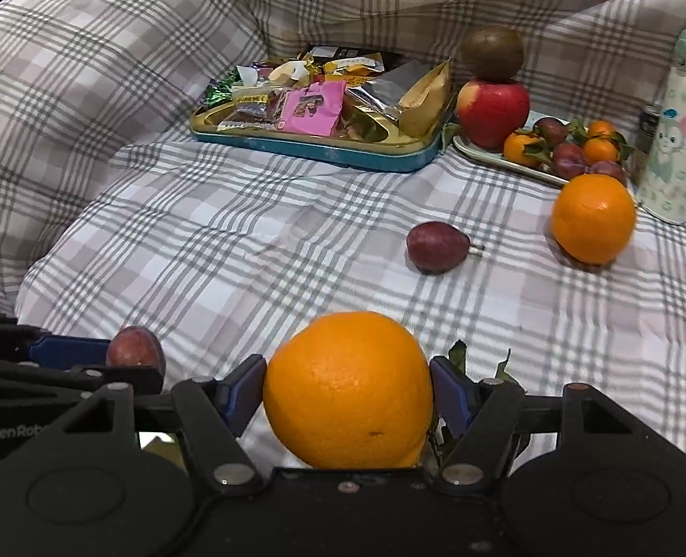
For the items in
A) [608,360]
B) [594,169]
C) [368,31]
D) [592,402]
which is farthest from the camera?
[368,31]

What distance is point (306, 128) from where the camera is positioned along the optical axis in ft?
1.233

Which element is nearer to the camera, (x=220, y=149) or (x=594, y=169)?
(x=594, y=169)

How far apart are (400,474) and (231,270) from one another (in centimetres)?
26.1

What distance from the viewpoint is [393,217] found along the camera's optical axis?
314 millimetres

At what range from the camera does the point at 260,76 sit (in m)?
0.450

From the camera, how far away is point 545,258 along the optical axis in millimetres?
272

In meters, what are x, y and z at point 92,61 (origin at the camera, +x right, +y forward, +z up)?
(-0.299, 0.335, 0.254)

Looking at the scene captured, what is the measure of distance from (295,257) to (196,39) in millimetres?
377

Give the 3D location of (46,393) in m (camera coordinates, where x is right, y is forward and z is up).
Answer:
(-0.103, 0.101, -0.041)

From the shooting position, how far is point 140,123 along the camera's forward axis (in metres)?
0.416

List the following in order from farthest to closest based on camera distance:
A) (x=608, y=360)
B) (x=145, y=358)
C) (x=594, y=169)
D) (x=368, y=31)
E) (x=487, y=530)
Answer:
(x=368, y=31)
(x=594, y=169)
(x=608, y=360)
(x=145, y=358)
(x=487, y=530)

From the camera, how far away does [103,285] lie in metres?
0.301

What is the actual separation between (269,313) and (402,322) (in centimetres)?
9.1

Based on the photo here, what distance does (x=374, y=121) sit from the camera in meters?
0.348

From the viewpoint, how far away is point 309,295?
0.274 meters

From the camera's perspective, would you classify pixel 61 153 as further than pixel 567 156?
Yes

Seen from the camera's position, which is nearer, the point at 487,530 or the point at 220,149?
the point at 487,530

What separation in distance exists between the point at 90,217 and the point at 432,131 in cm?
37.4

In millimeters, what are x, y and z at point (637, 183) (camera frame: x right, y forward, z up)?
(312, 317, 99)

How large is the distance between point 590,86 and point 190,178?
1.539 feet

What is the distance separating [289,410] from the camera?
118 mm

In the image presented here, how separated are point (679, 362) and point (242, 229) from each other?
36.8 cm
